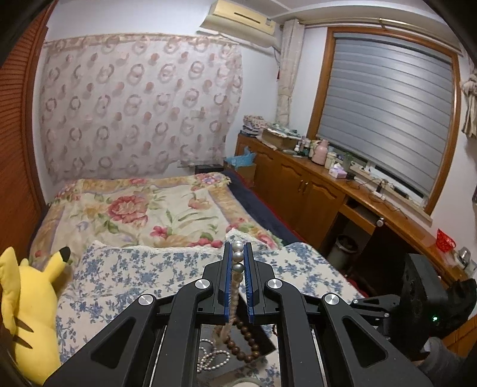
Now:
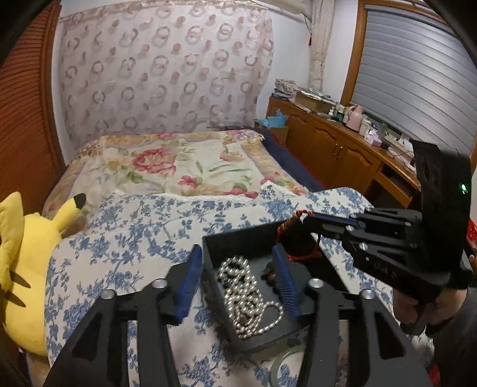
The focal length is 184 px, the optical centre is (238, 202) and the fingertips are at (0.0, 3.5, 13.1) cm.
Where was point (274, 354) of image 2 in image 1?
[225, 382]
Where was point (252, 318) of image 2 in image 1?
[205, 360]
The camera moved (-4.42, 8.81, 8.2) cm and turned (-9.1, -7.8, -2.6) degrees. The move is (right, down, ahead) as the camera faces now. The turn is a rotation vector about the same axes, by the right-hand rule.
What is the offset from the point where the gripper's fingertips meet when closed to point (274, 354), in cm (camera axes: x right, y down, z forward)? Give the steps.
In image 1: (225, 382)
Lens distortion: too large to triangulate
Depth by eye ≈ 14.6 cm
Right of the camera ≈ 4.0 cm
Down from the camera ≈ 16.5 cm
Offset = (right, down, depth) − fingertips = (4.0, 16.5, 14.6) − (0.0, 3.5, 13.1) = (4.0, 13.0, 1.5) cm
Between the fingers? no
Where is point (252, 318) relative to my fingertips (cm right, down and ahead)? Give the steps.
In image 1: (205, 360)
Lens distortion: too large to triangulate
Depth by eye ≈ 17.2 cm
Right of the camera ≈ 1.6 cm
Down from the camera ≈ 12.7 cm
Offset = (right, down, depth) − fingertips = (1.6, 12.7, 17.2) − (0.0, 3.5, 13.1) = (1.6, 9.2, 4.1) cm
Between the fingers? no
